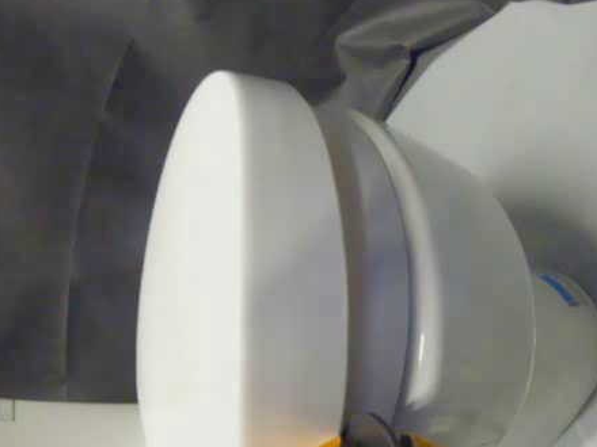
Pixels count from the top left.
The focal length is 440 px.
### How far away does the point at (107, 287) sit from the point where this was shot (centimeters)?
98.9

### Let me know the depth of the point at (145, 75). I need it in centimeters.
82.4

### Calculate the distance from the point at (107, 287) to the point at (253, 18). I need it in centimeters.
75.7

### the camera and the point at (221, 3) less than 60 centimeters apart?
no

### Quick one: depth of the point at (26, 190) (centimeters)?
80.7

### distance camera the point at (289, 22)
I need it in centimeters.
73.1

